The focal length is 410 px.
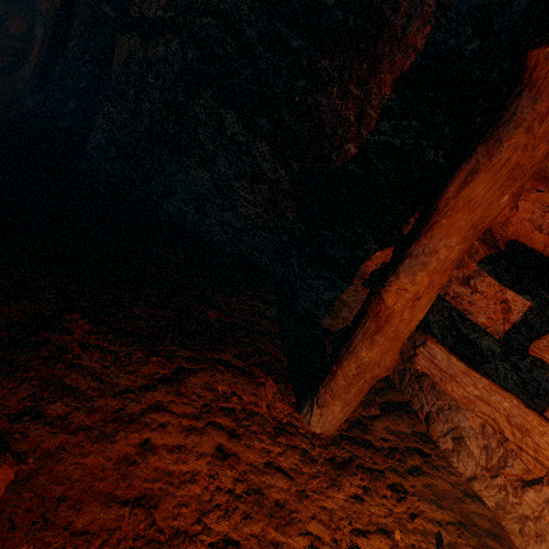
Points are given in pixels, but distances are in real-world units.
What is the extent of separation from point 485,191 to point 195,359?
7.19 ft

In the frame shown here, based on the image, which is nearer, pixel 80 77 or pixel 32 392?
pixel 32 392

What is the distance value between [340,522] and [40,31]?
7195 millimetres

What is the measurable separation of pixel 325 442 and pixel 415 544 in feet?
2.68

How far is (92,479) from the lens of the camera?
2.21 metres

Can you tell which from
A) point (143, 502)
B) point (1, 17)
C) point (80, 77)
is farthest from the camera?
point (1, 17)

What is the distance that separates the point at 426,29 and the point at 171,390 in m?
2.91

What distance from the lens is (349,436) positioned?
10.8 ft

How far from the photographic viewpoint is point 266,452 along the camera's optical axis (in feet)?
9.43

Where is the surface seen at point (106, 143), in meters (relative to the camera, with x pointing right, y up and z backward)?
(-2.00, 1.54, -4.62)

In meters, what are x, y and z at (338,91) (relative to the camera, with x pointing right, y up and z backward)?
(0.48, 1.46, -3.32)

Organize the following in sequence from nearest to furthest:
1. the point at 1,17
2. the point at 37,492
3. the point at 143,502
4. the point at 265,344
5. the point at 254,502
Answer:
the point at 37,492, the point at 143,502, the point at 254,502, the point at 265,344, the point at 1,17

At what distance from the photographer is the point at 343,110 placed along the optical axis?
130 inches

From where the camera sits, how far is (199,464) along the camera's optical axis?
8.44ft

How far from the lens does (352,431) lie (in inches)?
132

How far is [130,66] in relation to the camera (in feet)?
14.5

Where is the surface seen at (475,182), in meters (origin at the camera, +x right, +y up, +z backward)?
(0.99, 0.46, -2.17)

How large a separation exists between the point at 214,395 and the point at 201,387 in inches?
4.3

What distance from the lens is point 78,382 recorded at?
99.9 inches

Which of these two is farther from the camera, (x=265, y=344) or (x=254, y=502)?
(x=265, y=344)

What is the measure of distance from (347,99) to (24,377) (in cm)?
304

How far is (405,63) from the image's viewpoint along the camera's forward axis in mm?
2828

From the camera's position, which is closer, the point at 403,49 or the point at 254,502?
the point at 254,502
